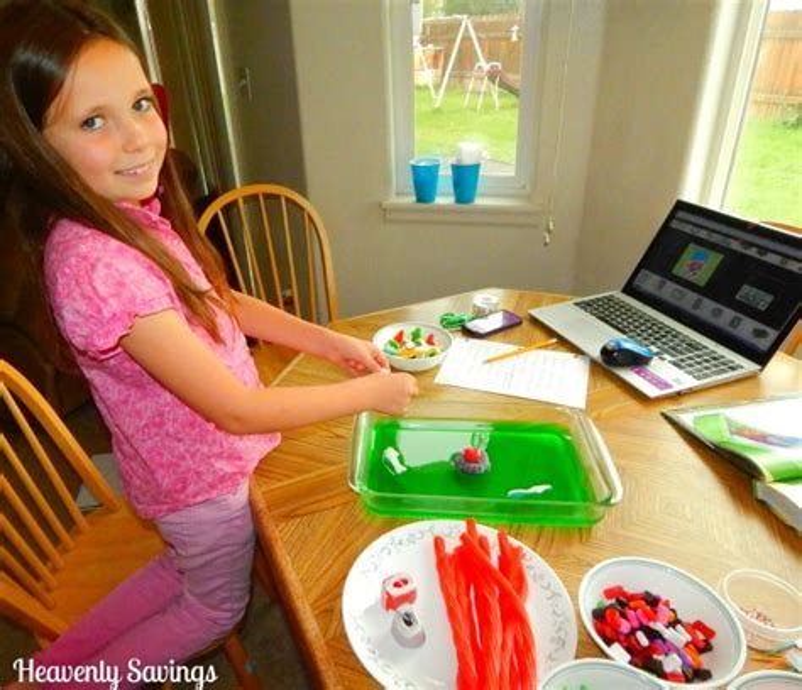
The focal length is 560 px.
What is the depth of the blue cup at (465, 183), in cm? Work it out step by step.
Opposite edges: (465, 163), (465, 204)
True size across the view ≈ 14.5 cm
Apparent size = 204 - 163 = 41 px
Distance = focal length × true size / apparent size = 560 × 14.5 / 41 = 198.0 cm
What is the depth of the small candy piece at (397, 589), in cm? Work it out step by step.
Opposite edges: (399, 572), (399, 608)
True size across the view ≈ 3.6 cm
Apparent size = 608 - 572 = 36 px
Distance = focal length × true size / apparent size = 560 × 3.6 / 36 = 56.0 cm
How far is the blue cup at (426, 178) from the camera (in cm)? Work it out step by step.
Opposite edges: (425, 157), (425, 203)
True size across the view ≈ 16.2 cm
Apparent size = 203 - 157 = 46 px
Distance = focal length × true size / apparent size = 560 × 16.2 / 46 = 197.2 cm
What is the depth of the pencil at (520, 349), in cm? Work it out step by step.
Opposite edges: (483, 362), (557, 339)
True size across the view ≈ 14.7 cm
Apparent size = √((557 - 483)² + (362 - 339)²) = 77 px
Distance = focal length × true size / apparent size = 560 × 14.7 / 77 = 106.9 cm
